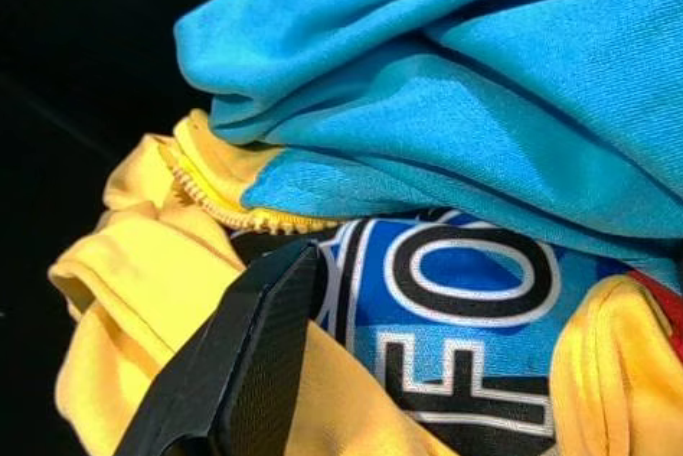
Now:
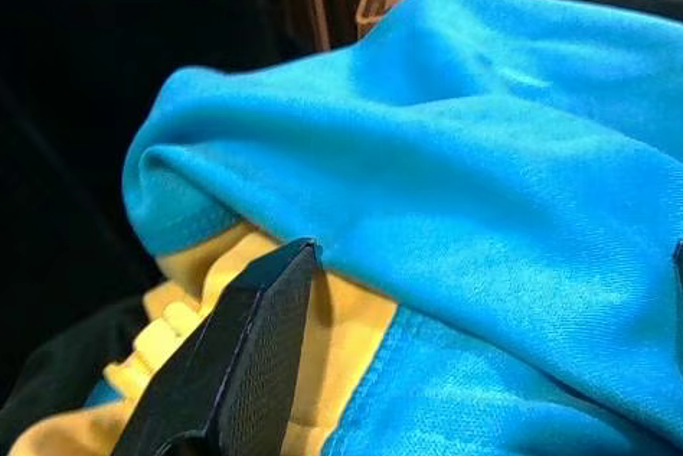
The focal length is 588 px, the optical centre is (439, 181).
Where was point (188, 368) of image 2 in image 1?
on the gripper
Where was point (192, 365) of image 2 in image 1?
on the gripper
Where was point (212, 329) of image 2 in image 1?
on the gripper
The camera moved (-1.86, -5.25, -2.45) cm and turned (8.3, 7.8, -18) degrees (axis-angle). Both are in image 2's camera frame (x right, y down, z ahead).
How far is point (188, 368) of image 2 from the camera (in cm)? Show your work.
Same point in image 1: it moves with the camera, so can't triangulate
Depth by eye ≈ 7.5 cm
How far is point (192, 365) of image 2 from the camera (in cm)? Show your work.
Same point in image 1: it moves with the camera, so can't triangulate
Depth by eye ≈ 7.5 cm
